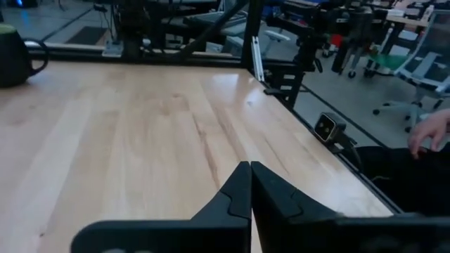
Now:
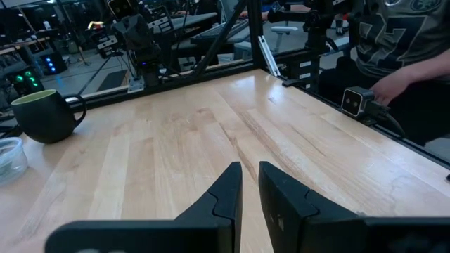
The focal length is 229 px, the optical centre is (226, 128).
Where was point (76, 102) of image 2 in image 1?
[38, 48]
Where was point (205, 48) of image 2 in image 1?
[196, 32]
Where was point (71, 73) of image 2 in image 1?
[41, 13]
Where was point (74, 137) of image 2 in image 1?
[27, 88]
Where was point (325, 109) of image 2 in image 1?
[298, 127]
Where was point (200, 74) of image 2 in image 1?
[184, 58]
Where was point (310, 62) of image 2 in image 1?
[294, 76]
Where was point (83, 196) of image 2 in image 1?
[20, 159]
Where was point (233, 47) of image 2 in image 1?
[225, 39]
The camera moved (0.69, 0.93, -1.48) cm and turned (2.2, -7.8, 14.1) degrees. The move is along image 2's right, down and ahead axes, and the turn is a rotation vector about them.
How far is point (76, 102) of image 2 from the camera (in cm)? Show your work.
Same point in image 1: (38, 48)
Lens distortion: small
With the camera's turn undone = (38, 48) rotated by (-2.2, 7.8, -14.1) degrees = (75, 104)
Parallax in y = 104 - 102 = 2 px, too small to triangulate
Depth by eye: about 61.4 cm
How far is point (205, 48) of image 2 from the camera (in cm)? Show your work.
Same point in image 1: (196, 32)
Lens distortion: small
With the camera's turn undone = (196, 32) rotated by (-2.2, 7.8, -14.1) degrees = (207, 50)
Parallax in x = 207 - 205 = 2 px, too small to triangulate
Depth by eye: about 93.3 cm
